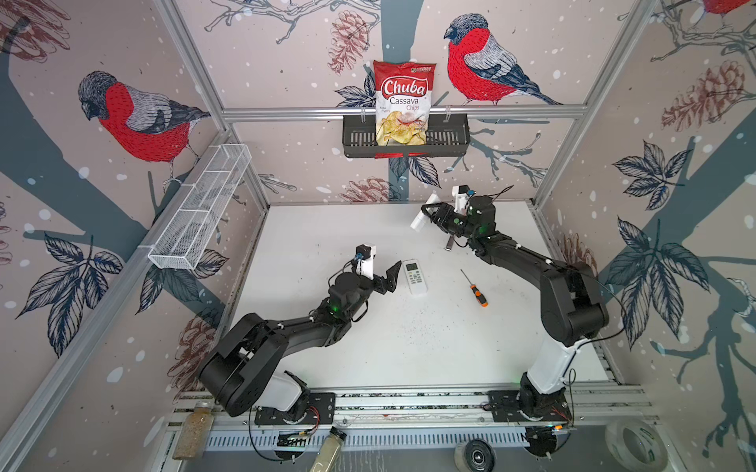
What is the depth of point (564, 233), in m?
1.099
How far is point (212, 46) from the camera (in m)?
0.811
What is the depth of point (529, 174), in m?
1.181
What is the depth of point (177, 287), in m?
0.776
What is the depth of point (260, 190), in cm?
121.6
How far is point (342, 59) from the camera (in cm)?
85.8
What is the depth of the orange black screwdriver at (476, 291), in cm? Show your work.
Real size ≈ 12.6 cm
Endpoints: (465, 275), (486, 307)
Apparent size = √((486 - 465)² + (307 - 275)²) = 38 px
Focal length ≈ 290 px
Distance from the camera = focal length × real size / apparent size = 290 × 12.6 / 38 = 96.2 cm
